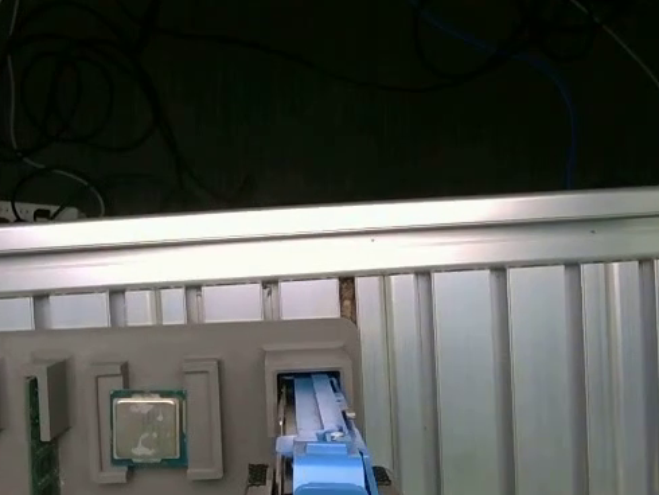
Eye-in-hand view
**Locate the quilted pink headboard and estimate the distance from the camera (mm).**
No quilted pink headboard in view, so I can't say.

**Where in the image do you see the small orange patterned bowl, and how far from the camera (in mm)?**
There isn't a small orange patterned bowl in this view.

**What's the camera's distance to the point at (519, 491)? In mm, please. Use a full sentence.**
The point at (519, 491) sits 286 mm from the camera.

**how far away is the point at (211, 377) from the camera in this shot
In mm, please. Use a full sentence.**
The distance between the lens and the point at (211, 377) is 257 mm.

**If I'm looking through this camera, how far away is the floor at (265, 75)? In mm, please. Use a full sentence.**
The floor at (265, 75) appears at a camera distance of 1120 mm.

